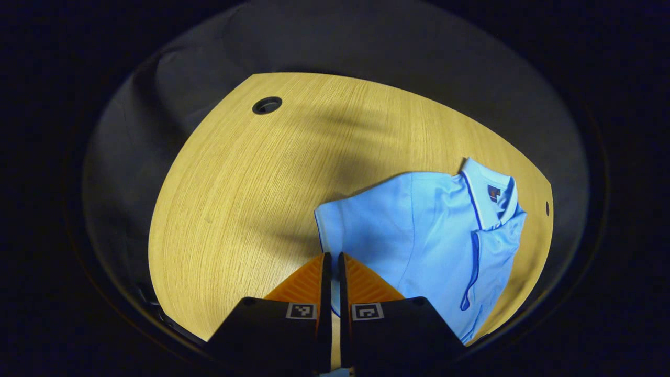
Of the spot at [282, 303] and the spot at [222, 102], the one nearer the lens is the spot at [282, 303].
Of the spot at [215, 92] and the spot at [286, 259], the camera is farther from the spot at [215, 92].
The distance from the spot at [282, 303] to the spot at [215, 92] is 52.3 centimetres.
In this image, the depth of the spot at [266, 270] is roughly 16.7 centimetres.
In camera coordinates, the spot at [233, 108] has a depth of 24.9 centimetres.
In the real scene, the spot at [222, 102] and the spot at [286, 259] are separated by 38.2 centimetres, point to point.
